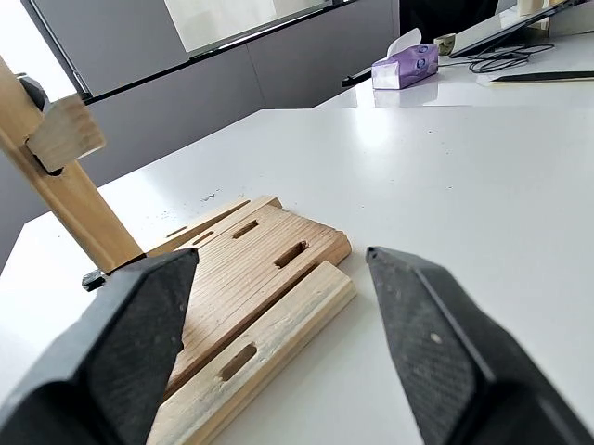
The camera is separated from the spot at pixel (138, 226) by 19.1 inches.
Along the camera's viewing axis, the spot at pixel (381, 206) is 12.4 inches out.
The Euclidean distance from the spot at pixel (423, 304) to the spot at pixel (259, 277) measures 7.6 inches.
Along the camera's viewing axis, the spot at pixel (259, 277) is 9.8 inches out.
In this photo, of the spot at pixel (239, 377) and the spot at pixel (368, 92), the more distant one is the spot at pixel (368, 92).
